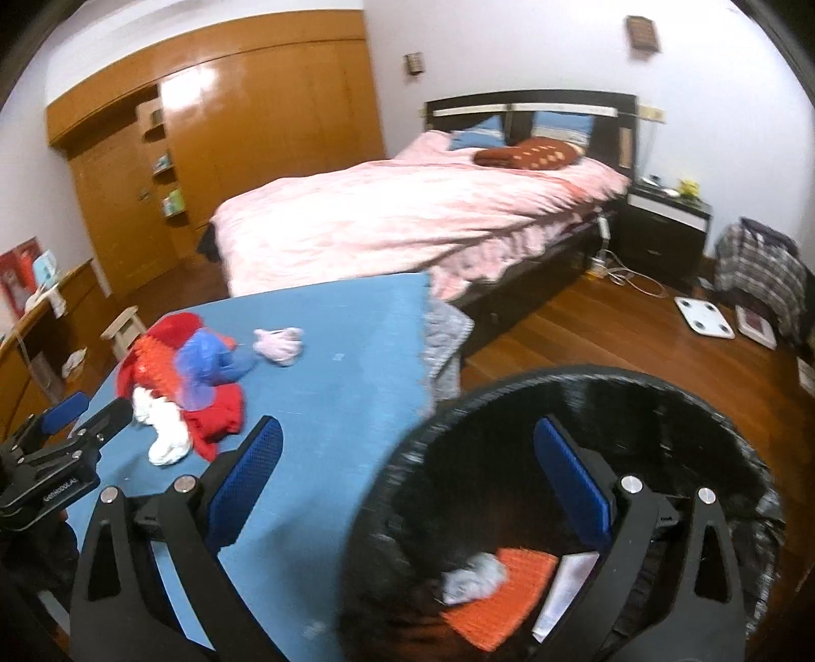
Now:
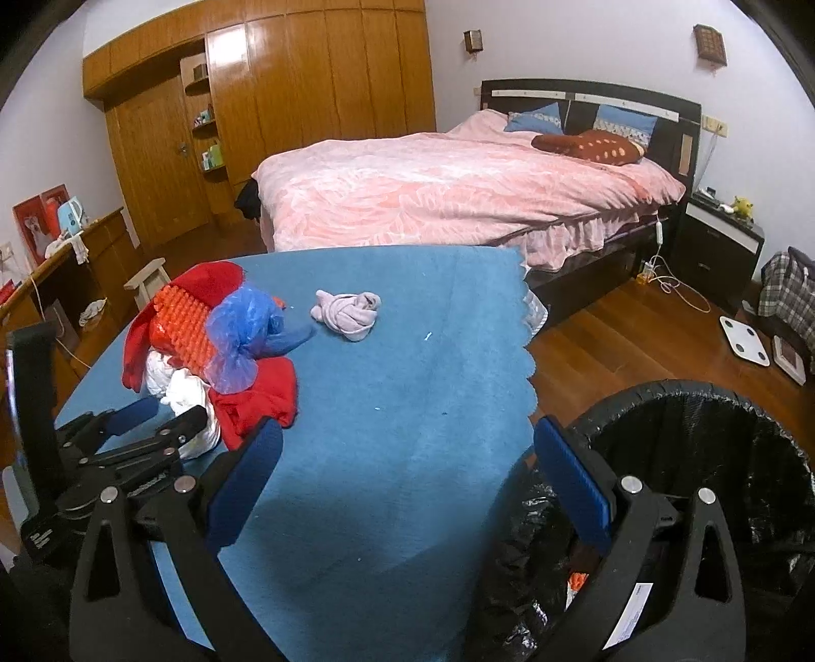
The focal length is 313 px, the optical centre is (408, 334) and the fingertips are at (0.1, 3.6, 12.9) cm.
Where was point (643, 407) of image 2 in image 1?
[516, 394]
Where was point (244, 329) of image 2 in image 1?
[201, 363]
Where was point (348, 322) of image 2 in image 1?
[277, 351]
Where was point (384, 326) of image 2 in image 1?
[309, 352]
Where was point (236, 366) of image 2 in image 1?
[198, 391]
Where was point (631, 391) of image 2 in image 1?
[503, 381]
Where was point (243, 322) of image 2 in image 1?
[200, 358]
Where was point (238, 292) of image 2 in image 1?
[195, 336]
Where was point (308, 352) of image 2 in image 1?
[252, 377]
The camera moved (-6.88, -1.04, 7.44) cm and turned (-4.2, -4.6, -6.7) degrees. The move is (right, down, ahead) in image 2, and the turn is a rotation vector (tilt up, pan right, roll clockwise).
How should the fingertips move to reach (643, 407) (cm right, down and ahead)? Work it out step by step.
Match in image 1: (516, 394)
Lens distortion: too large to triangulate
Depth ≈ 17.7 cm
Right of the camera ≈ 17.1 cm
Down from the camera ≈ 5.4 cm
Offset = (right, down, depth) - fingertips = (17.1, 5.4, 17.7) - (0.1, 3.6, 12.9) = (17.0, 1.8, 4.8) cm
Between the fingers? no
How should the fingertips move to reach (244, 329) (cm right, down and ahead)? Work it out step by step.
Match in image 1: (201, 363)
Lens distortion: too large to triangulate
Depth ≈ 21.7 cm
Right of the camera ≈ -12.7 cm
Down from the camera ≈ -0.4 cm
Offset = (right, down, depth) - fingertips = (-12.7, -0.4, 21.7) - (0.1, 3.6, 12.9) = (-12.8, -4.0, 8.8) cm
Between the fingers? no
